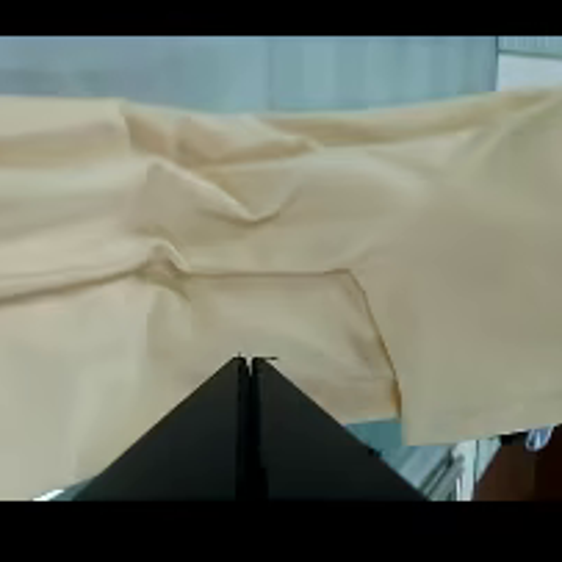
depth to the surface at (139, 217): 29 centimeters.
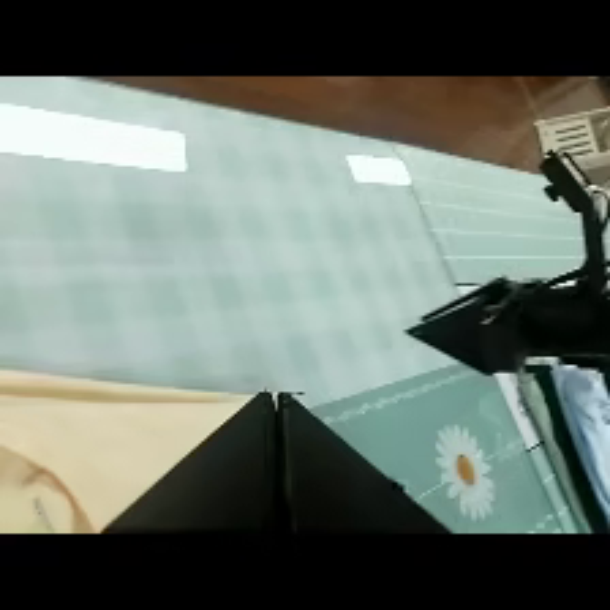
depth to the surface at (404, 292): 88 centimeters.
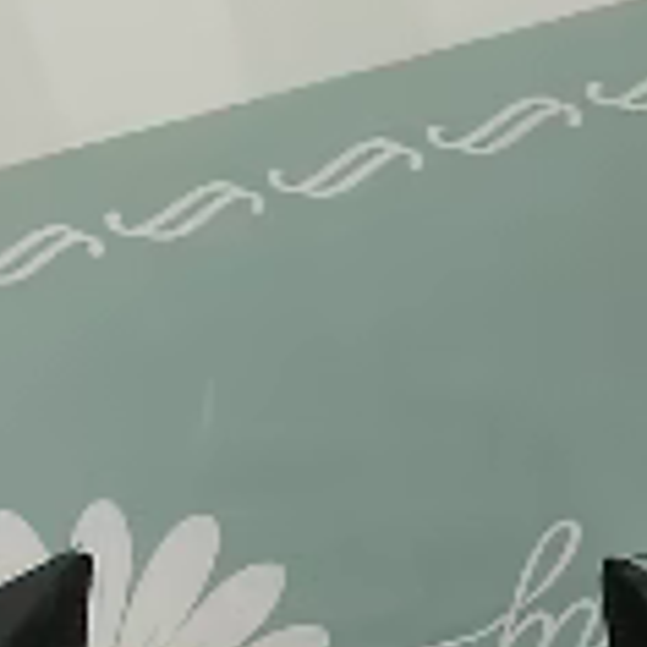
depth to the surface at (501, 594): 31 centimeters.
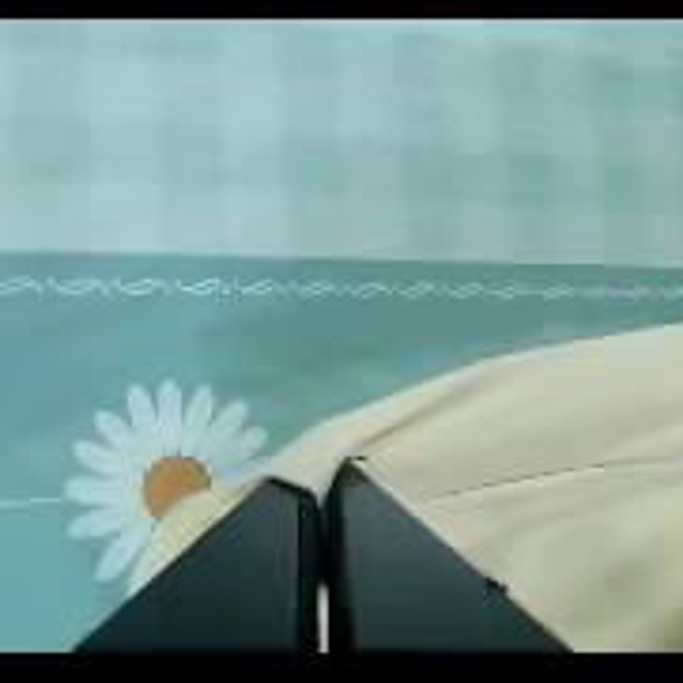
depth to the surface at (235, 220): 53 centimeters.
